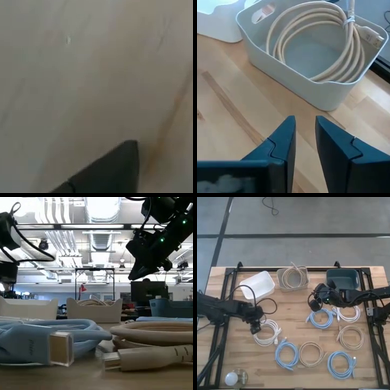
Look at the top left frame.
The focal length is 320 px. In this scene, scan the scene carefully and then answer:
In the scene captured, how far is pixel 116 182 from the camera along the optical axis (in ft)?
0.262

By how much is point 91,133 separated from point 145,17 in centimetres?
4.6

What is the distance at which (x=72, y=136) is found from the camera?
0.399ft

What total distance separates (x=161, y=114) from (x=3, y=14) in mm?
65

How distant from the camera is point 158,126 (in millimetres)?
117

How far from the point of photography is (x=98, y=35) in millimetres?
118

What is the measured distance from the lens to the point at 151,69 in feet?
0.381

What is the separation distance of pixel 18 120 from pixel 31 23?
0.034 m

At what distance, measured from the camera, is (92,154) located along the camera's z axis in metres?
0.121

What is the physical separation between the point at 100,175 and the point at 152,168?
0.041 meters

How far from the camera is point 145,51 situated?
116 mm

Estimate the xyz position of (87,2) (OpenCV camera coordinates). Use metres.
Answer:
(-0.003, -0.033, 0.118)

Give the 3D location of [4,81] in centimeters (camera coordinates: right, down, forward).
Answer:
(-3.1, -0.5, 12.4)

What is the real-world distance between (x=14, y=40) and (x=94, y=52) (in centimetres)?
2.8

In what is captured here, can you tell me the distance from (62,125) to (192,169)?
50mm

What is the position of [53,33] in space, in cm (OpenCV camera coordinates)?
(-1.4, -2.2, 12.0)

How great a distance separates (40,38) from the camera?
12.1cm

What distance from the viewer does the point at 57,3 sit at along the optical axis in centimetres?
12.0
